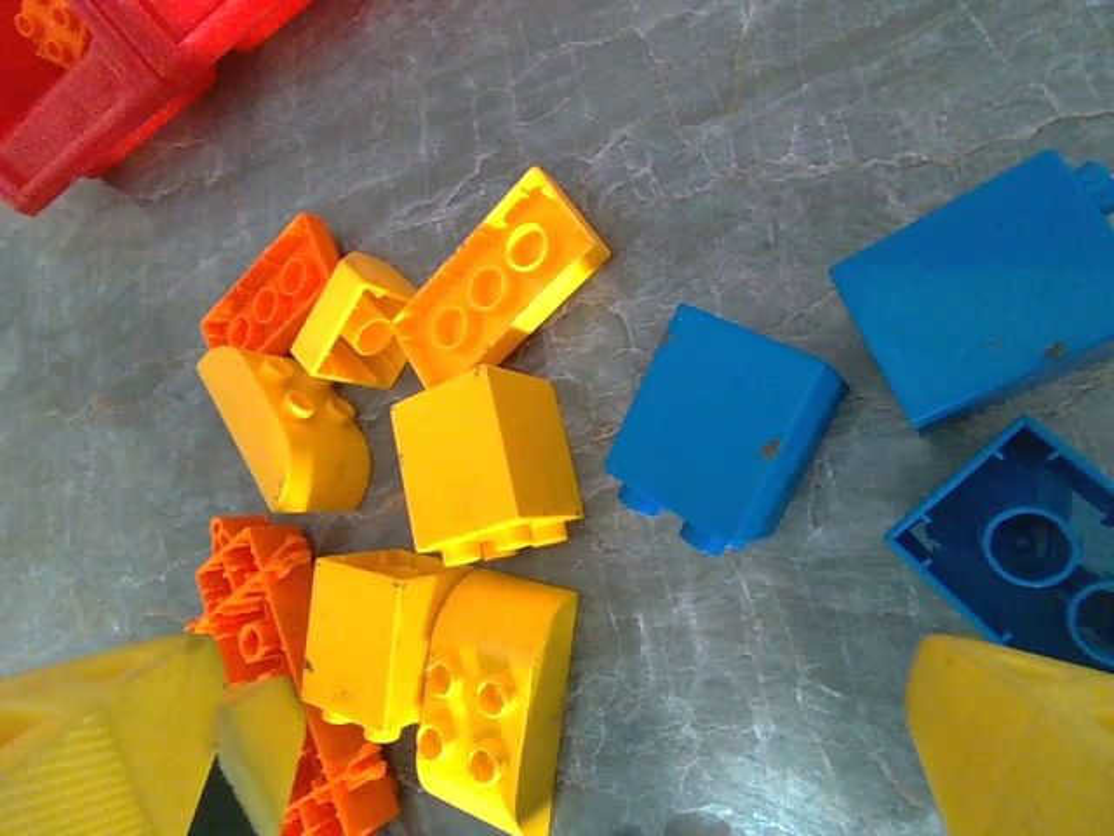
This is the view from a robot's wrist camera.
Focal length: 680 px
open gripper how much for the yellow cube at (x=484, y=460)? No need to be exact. About 4 cm
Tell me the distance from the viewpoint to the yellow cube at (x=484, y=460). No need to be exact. About 16 cm
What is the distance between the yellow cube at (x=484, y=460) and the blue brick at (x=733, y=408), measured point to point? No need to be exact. About 6 cm
